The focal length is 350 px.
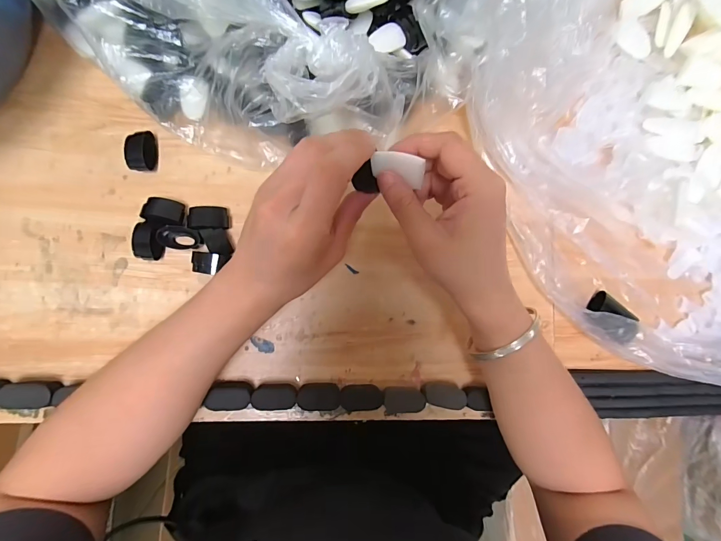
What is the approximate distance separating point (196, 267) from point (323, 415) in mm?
170

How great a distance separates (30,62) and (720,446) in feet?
5.24

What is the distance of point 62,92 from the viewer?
0.31 metres

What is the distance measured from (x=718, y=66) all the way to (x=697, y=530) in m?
1.45

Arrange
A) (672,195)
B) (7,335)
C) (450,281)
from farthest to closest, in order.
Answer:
(672,195) > (7,335) > (450,281)

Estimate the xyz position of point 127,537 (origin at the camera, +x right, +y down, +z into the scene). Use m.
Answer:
(-0.273, 0.314, 0.413)

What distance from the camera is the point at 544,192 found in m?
0.34

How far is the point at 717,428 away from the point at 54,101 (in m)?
1.54

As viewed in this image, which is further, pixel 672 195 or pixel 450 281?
pixel 672 195

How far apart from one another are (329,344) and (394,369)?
6.5 cm

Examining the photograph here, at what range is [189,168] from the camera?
0.32 m

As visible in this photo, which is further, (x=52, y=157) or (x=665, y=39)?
(x=665, y=39)

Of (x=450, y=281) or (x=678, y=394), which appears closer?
(x=450, y=281)

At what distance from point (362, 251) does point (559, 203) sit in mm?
197

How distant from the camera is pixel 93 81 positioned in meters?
0.31

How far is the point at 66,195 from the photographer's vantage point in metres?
0.30

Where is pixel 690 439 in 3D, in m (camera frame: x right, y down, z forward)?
(0.964, 0.493, 1.028)

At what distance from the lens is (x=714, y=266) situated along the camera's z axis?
1.206 ft

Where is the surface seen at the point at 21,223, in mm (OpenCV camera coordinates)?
(-287, -40, 298)

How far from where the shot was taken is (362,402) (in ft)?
1.03

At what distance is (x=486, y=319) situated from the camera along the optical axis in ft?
0.77

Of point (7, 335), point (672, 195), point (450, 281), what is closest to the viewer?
point (450, 281)

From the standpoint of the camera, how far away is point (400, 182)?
0.23m
